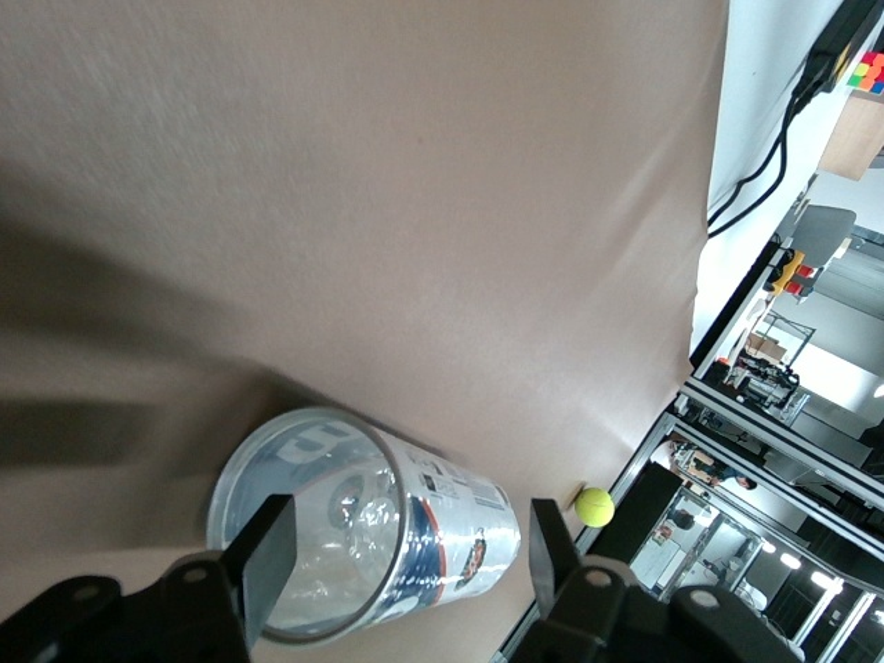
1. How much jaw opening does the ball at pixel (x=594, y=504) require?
approx. 7 cm
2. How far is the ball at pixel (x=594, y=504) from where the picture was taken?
approx. 92 cm
